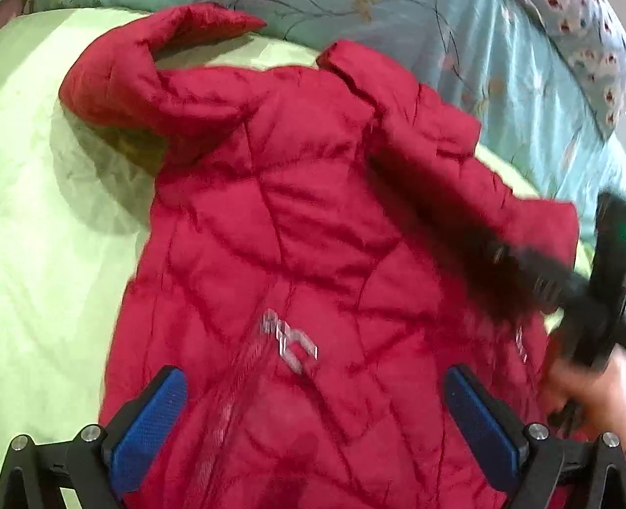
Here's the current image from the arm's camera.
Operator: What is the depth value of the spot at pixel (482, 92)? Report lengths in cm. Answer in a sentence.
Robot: The camera is separated from the spot at pixel (482, 92) by 40.5 centimeters.
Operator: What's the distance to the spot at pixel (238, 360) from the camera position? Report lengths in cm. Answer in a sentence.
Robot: From the lens, the spot at pixel (238, 360) is about 15.0 centimeters away.
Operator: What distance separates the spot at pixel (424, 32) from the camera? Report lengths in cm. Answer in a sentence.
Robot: The distance between the lens and the spot at pixel (424, 32) is 34.1 centimeters.
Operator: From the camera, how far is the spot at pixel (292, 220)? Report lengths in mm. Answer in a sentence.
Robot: The distance between the lens and the spot at pixel (292, 220) is 186 millimeters.
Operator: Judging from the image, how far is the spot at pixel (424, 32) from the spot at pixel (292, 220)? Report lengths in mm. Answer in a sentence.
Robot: Measured point to point, the spot at pixel (424, 32) and the spot at pixel (292, 220) are 390 millimeters apart.
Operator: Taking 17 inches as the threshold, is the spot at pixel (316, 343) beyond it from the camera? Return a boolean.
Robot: false
